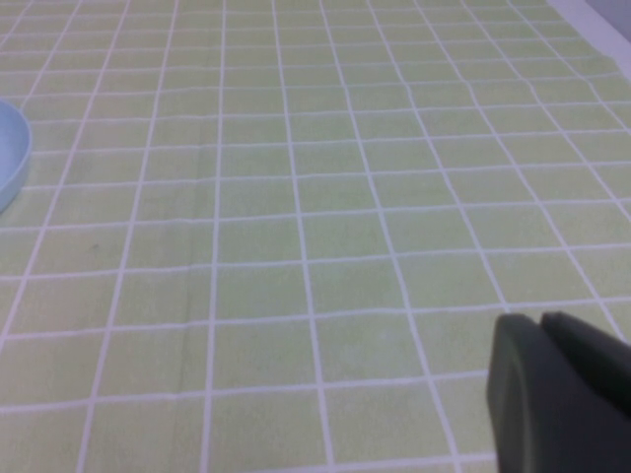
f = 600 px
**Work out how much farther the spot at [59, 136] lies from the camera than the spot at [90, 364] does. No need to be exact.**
153 mm

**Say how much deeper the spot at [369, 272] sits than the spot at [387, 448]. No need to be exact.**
81 mm

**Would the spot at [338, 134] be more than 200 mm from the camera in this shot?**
Yep

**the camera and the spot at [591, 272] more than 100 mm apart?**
Yep

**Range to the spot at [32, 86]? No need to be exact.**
497 mm

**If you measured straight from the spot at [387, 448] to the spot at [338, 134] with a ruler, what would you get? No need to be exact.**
258 mm

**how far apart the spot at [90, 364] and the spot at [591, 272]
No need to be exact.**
268 mm

